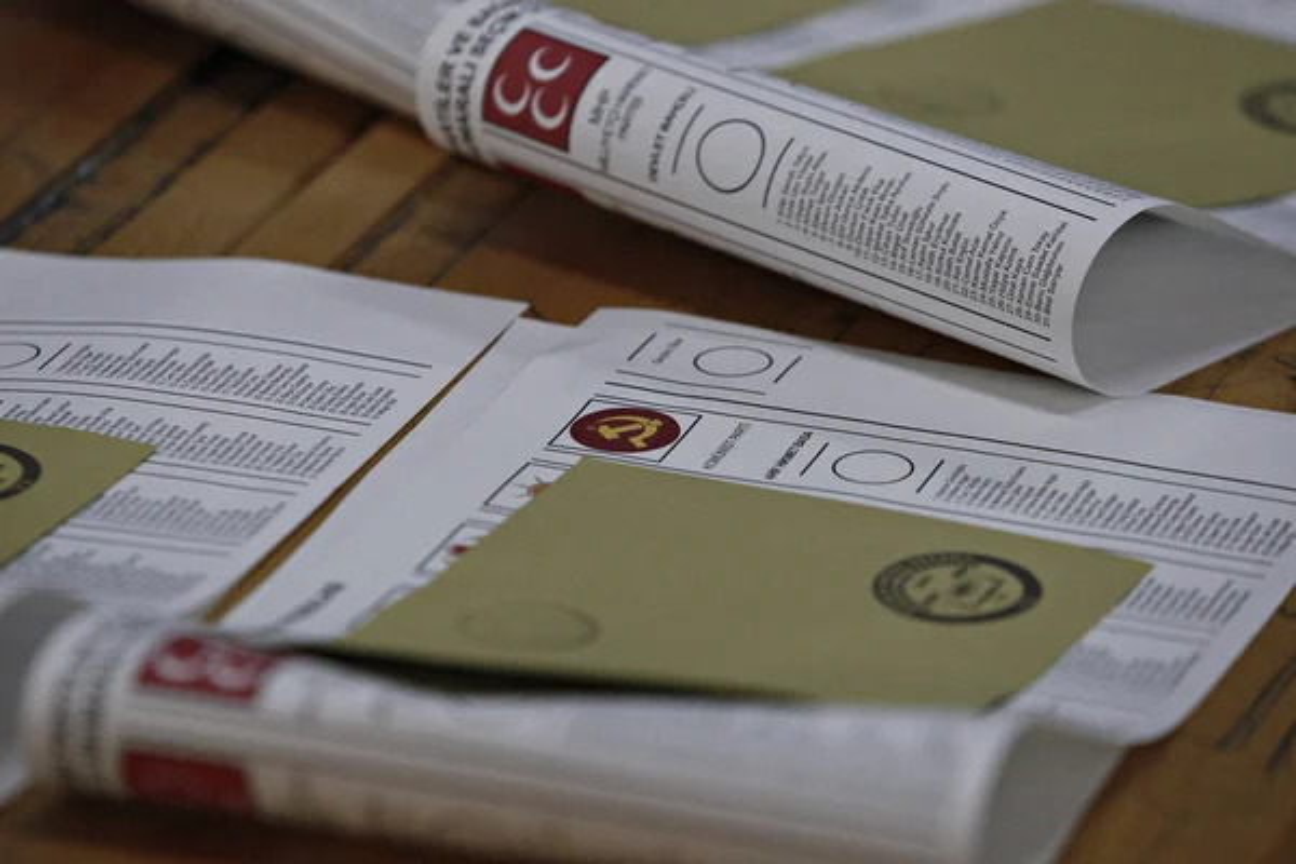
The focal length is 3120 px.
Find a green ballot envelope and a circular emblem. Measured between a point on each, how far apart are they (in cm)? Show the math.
Green ballot envelope: at (754, 597), depth ≈ 67.1 cm
Circular emblem: at (957, 588), depth ≈ 67.8 cm
Offset across the image ≈ 4.4 cm
Depth offset = 67.8 - 67.1 = 0.7 cm
Total distance = √(offset across the image² + depth offset²) = √(4.4² + 0.7²) = 4.5 cm
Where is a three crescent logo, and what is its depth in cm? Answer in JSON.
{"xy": [538, 87], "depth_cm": 82.3}
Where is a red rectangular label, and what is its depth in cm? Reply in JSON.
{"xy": [206, 668], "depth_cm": 62.7}
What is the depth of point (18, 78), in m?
0.943
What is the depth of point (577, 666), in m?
0.637
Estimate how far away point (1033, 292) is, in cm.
74.9
